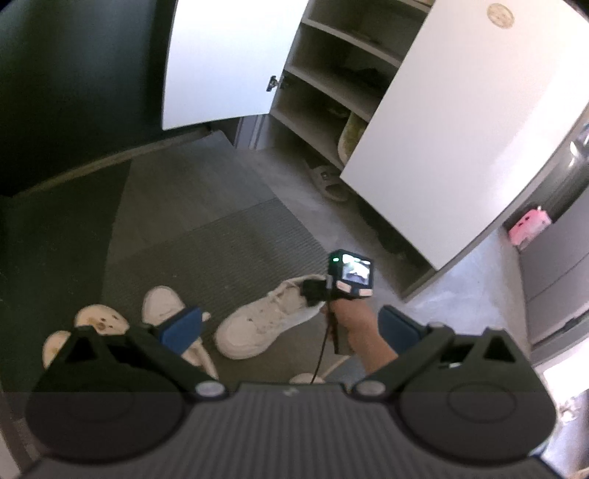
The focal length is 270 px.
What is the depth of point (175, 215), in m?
0.721
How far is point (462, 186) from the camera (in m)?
0.528
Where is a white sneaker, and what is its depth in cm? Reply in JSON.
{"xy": [254, 326], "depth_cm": 53.3}
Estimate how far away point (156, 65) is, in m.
0.638
